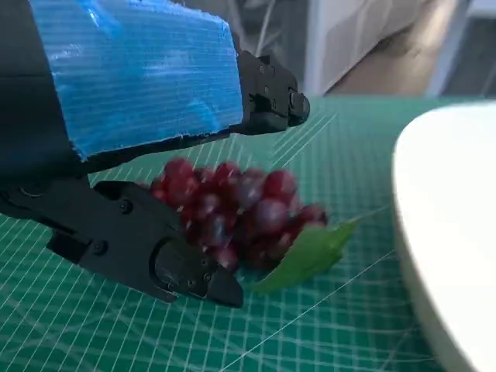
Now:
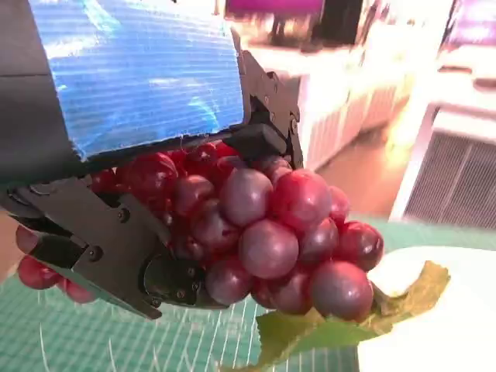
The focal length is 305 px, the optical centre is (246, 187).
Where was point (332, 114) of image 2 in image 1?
[348, 18]
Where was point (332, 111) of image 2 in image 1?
[349, 15]
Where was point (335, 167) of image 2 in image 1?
[353, 81]
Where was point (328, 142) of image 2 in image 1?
[344, 53]
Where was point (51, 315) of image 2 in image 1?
hidden
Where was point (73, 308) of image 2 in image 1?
hidden
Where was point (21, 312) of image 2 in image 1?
hidden
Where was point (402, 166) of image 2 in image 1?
[427, 73]
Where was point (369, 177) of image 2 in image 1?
[390, 88]
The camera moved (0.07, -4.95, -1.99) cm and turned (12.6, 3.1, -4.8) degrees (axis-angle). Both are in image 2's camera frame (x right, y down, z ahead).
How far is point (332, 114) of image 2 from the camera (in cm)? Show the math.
Match in image 1: (348, 18)
Lens distortion: small
With the camera's turn undone = (348, 18) rotated by (-12.6, -3.1, 4.8) degrees = (332, 106)
Parallax in y = 106 - 114 = -8 px, too small to triangulate
Depth: about 199.4 cm
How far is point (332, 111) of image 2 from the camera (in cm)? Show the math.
Match in image 1: (349, 15)
Lens distortion: small
With the camera's turn undone = (349, 15) rotated by (-12.6, -3.1, 4.8) degrees = (333, 104)
Parallax in y = 104 - 111 = -7 px, too small to triangulate
Depth: about 198.1 cm
